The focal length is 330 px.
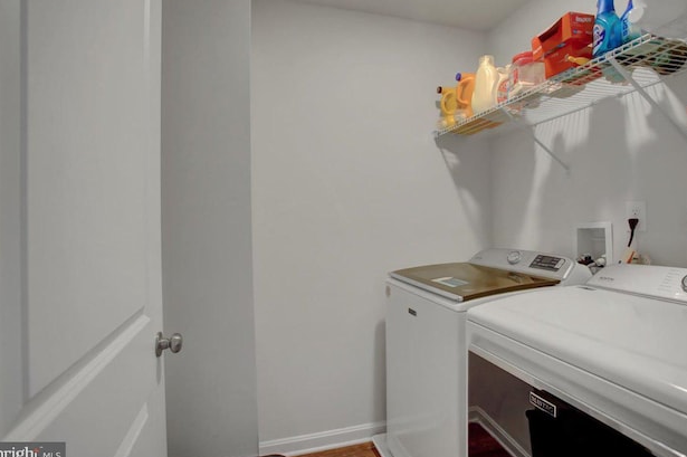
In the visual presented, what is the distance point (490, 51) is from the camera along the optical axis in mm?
2181

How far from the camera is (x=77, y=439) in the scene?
48cm

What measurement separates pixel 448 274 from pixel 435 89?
124 cm

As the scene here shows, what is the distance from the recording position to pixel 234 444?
140 cm

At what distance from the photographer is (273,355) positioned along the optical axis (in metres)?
1.89

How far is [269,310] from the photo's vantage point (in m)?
1.89

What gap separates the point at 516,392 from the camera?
1.78 metres

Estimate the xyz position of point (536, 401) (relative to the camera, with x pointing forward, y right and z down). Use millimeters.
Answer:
(819, 481, 430)

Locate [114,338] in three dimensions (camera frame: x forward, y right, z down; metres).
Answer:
(0.64, -0.44, 0.21)

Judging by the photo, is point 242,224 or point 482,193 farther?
point 482,193

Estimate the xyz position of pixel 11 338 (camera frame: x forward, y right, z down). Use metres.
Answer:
(0.36, -0.36, 0.12)

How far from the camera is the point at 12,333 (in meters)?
0.37

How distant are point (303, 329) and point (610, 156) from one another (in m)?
1.74

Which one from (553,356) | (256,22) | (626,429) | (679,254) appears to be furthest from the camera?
(256,22)

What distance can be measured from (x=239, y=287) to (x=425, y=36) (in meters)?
1.90

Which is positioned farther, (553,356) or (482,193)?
(482,193)

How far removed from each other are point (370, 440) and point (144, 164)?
77.3 inches

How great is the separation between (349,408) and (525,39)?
7.86 ft

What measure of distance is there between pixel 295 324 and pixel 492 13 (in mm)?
2207

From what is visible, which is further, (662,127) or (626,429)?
(662,127)

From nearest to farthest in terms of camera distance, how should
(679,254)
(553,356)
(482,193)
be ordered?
(553,356) < (679,254) < (482,193)

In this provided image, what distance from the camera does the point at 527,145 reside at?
1922 millimetres

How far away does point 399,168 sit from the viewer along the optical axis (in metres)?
2.09
